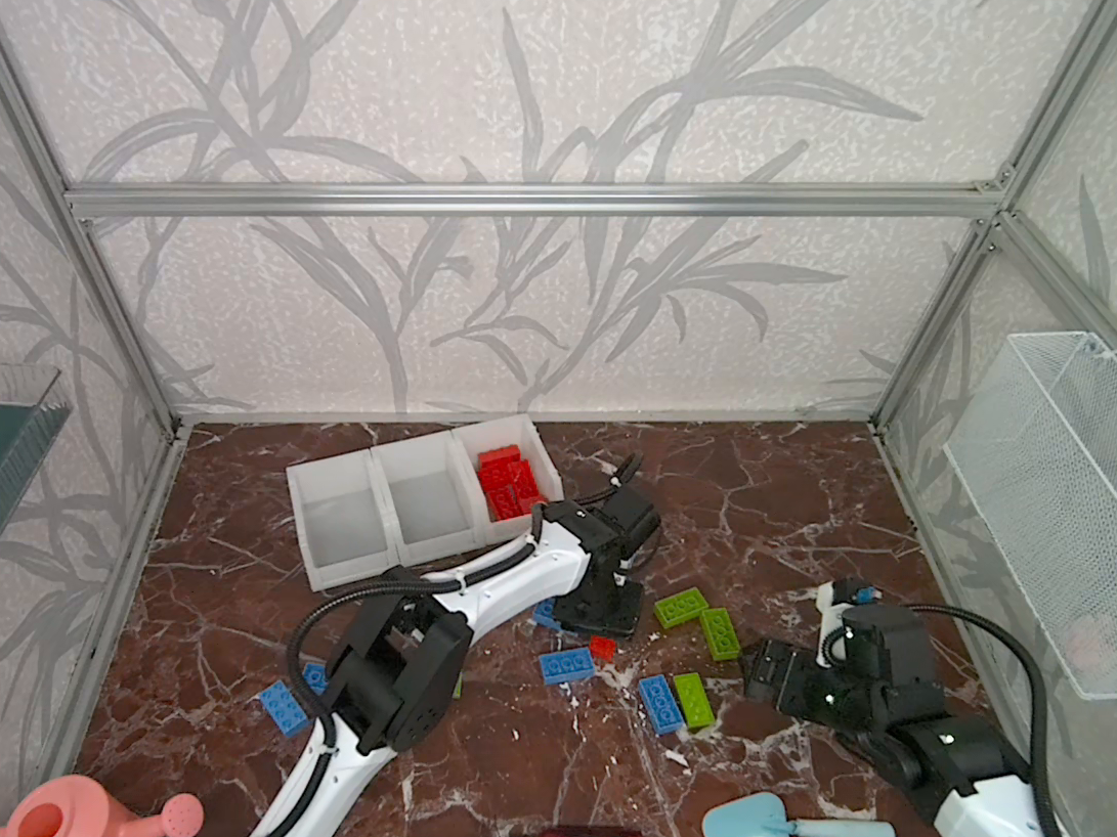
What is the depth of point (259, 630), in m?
0.987
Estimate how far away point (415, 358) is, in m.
1.187
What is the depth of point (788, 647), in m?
0.744
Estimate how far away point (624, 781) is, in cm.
86.6
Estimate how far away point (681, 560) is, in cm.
106.0
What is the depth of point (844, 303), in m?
1.113
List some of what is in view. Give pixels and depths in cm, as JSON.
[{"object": "white wire mesh basket", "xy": [1112, 568], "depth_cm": 80.2}]
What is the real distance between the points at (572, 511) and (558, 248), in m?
0.452
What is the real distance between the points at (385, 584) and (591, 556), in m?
0.209
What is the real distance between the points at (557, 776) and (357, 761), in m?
0.338
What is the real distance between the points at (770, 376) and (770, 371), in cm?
0.7
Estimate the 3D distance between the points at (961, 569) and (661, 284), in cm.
59.9
